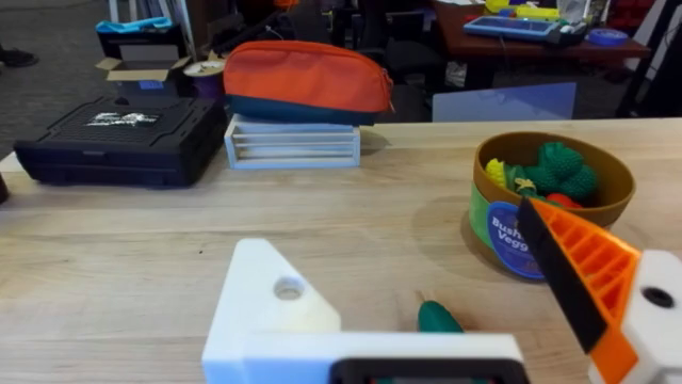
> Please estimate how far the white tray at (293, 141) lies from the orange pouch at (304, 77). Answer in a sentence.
The distance from the white tray at (293, 141) to the orange pouch at (304, 77) is 8.7 cm.
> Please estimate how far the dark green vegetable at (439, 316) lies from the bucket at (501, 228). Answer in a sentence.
The distance from the dark green vegetable at (439, 316) to the bucket at (501, 228) is 10.4 cm.
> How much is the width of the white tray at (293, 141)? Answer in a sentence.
A gripper closing on the white tray at (293, 141) needs an opening of about 6.0 cm.
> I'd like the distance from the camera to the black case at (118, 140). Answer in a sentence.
The estimated depth of the black case at (118, 140) from the camera is 47.9 cm.
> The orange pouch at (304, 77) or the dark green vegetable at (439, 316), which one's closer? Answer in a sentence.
Of the dark green vegetable at (439, 316) and the orange pouch at (304, 77), the camera is closer to the dark green vegetable.
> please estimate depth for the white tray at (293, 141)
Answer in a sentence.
The range from the camera to the white tray at (293, 141) is 53.9 cm.
